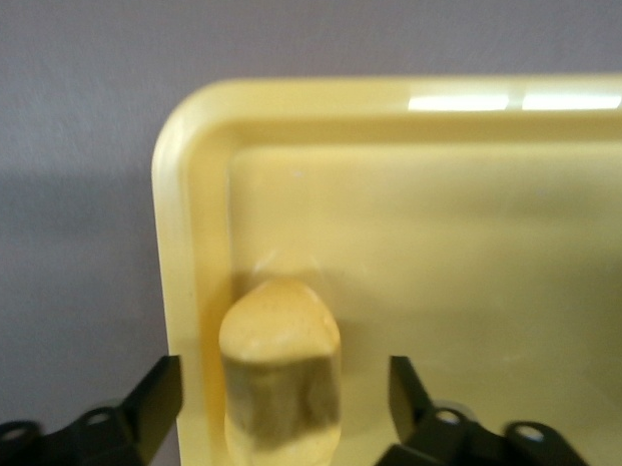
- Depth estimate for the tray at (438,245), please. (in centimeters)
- Estimated at 18.9 centimeters.
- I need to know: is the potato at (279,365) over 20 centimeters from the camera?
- no
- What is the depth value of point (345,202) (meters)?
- About 0.187 meters.
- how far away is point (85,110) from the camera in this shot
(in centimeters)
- 18.1 centimeters from the camera.
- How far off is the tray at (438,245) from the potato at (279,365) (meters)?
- My estimate is 0.095 meters.
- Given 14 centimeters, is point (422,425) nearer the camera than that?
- yes
